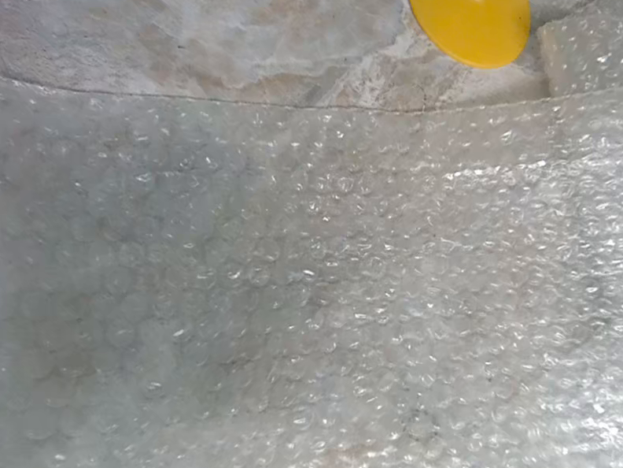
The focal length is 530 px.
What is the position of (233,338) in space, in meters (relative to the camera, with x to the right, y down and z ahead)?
(-0.030, 0.039, 0.210)

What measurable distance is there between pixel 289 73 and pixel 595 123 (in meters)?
0.166

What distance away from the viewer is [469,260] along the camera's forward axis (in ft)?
0.789

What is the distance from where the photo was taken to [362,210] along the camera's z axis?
0.778 feet

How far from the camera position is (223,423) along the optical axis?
200 mm

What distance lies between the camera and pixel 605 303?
24.7 cm

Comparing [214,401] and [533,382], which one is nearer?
[214,401]

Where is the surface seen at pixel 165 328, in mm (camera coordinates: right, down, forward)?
(-54, 34, 206)

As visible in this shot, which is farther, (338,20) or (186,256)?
(338,20)

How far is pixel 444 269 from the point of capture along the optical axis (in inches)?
9.33

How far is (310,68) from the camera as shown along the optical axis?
25.4cm

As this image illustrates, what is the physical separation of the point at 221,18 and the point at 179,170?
0.232 ft

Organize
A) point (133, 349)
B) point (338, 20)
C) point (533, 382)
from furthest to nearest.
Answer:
point (338, 20) → point (533, 382) → point (133, 349)

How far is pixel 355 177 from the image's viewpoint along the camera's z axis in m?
0.241

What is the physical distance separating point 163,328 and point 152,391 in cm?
2.2

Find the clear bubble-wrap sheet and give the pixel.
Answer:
[446,343]

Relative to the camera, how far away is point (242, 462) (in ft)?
0.645
